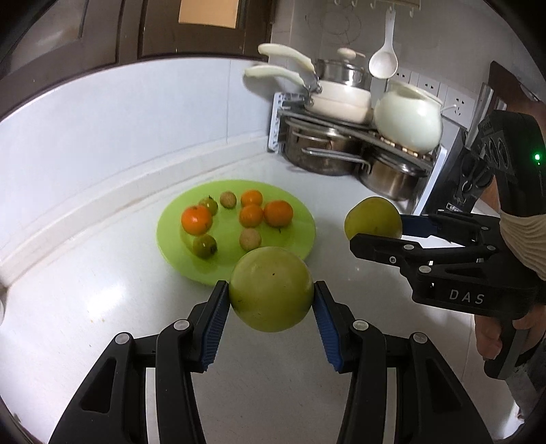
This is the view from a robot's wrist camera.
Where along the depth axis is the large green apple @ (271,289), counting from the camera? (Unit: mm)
97 millimeters.
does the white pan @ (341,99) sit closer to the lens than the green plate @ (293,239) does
No.
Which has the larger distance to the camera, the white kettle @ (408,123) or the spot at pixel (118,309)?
The white kettle @ (408,123).
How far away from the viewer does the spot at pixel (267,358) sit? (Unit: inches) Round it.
7 inches.
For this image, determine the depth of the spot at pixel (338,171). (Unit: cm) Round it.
46 centimeters.
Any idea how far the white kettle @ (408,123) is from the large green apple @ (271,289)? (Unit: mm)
386 millimeters.
